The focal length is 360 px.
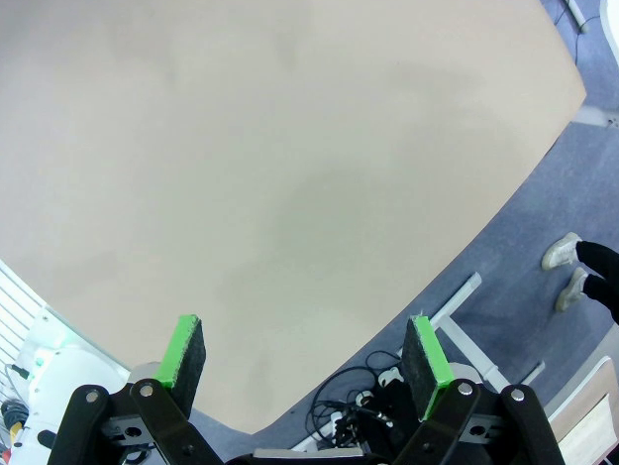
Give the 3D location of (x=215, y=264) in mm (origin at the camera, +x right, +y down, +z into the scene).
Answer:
(-83, 28, 312)

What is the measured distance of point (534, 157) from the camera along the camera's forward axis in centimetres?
34.2

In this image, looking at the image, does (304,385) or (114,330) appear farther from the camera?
(304,385)

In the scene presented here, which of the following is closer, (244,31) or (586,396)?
(244,31)

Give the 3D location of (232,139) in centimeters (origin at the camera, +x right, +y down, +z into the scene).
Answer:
(-6.2, -7.5, 28.1)

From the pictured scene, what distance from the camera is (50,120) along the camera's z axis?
0.241m

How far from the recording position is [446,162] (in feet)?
1.062

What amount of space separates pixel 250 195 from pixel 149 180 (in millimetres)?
87

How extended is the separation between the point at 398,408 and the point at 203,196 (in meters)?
1.346

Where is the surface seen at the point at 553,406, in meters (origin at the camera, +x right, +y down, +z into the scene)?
(1.793, 1.264, 1.996)

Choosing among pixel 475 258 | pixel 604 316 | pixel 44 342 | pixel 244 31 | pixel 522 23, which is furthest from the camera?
pixel 604 316

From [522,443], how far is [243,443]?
5.805 ft

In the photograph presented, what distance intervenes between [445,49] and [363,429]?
1.463 metres

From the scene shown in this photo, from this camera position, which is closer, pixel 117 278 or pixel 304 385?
pixel 117 278

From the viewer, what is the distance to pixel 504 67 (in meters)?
0.303

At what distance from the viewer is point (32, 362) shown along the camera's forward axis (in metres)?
0.402

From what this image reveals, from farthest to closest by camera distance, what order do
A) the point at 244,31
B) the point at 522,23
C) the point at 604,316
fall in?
the point at 604,316 > the point at 522,23 > the point at 244,31

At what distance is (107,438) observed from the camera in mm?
78

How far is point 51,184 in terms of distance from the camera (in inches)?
10.15

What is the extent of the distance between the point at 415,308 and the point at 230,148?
1318 mm

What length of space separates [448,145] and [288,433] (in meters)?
1.623

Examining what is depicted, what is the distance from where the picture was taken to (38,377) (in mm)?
370

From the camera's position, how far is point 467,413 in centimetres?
7.9
